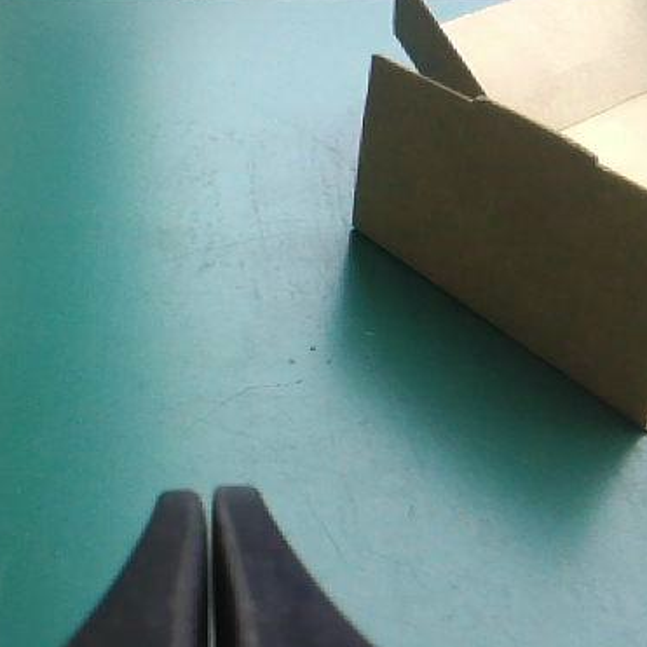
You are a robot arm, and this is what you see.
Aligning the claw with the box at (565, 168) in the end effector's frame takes 142 millimetres to the right and 9 millimetres up.
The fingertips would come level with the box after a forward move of 235 millimetres.
